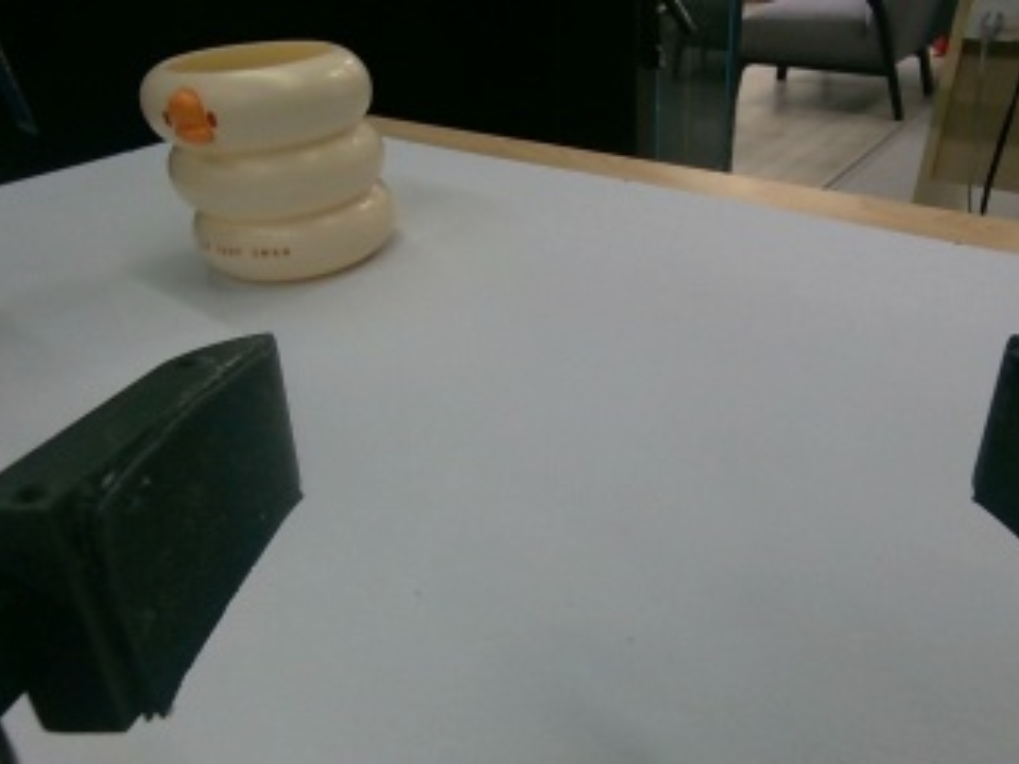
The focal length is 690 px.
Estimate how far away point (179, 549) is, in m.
0.066
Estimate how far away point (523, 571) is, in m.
0.193
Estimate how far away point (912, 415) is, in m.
0.240
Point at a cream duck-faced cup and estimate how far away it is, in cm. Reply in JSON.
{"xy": [253, 106], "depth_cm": 29.6}
